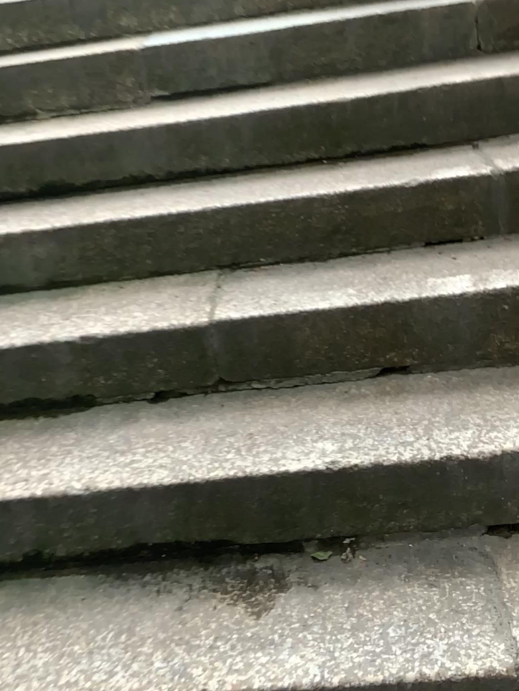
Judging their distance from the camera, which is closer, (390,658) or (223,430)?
(390,658)

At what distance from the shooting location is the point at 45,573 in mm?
1705

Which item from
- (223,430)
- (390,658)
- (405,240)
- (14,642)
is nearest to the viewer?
(390,658)

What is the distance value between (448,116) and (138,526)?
1.39 meters

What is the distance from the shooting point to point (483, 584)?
153 cm

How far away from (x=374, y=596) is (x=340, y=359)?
52 centimetres

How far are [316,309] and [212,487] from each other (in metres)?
0.47

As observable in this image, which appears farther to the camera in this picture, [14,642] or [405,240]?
[405,240]

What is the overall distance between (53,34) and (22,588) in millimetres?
1991

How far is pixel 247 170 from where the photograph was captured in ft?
7.50

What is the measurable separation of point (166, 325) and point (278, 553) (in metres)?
0.56

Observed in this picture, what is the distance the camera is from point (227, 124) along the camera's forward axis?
2297mm

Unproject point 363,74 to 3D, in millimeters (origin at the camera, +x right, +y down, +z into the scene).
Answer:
(317, -829, 2462)

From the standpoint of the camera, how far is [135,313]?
78.2 inches

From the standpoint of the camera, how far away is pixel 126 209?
2189 mm

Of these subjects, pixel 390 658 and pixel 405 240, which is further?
pixel 405 240

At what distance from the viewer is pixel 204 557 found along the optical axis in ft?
5.53

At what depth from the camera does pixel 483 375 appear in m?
1.81

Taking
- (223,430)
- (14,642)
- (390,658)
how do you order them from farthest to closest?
1. (223,430)
2. (14,642)
3. (390,658)

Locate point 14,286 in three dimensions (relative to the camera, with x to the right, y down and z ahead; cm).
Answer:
(-65, -16, 217)

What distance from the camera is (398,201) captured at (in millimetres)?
2029

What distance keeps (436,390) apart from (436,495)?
0.88 feet

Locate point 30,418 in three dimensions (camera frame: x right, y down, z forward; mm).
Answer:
(-533, 168, 1934)
